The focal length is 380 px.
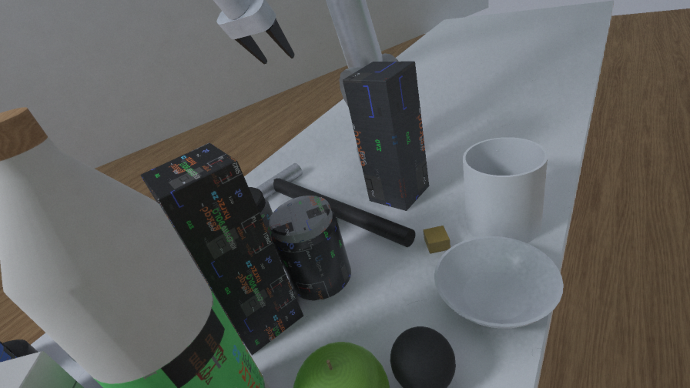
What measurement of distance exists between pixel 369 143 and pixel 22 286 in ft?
1.345

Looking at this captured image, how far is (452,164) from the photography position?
63.9 cm

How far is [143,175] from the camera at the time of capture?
0.343 m

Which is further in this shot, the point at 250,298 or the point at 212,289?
the point at 250,298

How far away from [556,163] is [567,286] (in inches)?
34.92

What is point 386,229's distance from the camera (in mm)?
502

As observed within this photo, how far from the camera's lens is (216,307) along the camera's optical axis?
27.4 cm

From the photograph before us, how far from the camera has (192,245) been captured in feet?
1.070

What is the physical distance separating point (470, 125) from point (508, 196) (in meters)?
0.354

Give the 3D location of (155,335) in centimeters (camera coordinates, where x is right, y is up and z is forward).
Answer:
(-11.2, -8.4, 22.4)

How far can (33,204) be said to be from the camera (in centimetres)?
18.5

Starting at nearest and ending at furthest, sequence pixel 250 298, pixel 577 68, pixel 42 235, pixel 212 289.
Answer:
pixel 42 235 → pixel 212 289 → pixel 250 298 → pixel 577 68

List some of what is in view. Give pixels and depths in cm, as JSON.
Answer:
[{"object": "jar", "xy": [310, 247], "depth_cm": 40.4}, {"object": "hammer", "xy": [338, 208], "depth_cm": 56.4}, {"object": "ball", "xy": [423, 359], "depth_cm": 30.9}, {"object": "block", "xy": [437, 239], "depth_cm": 47.2}]

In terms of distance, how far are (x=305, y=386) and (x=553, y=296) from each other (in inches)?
9.73

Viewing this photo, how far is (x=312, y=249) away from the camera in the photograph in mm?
406

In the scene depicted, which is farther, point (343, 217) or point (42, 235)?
point (343, 217)

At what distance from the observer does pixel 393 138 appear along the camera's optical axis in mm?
496

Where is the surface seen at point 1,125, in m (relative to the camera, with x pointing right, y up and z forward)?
(-0.158, 0.031, 0.174)
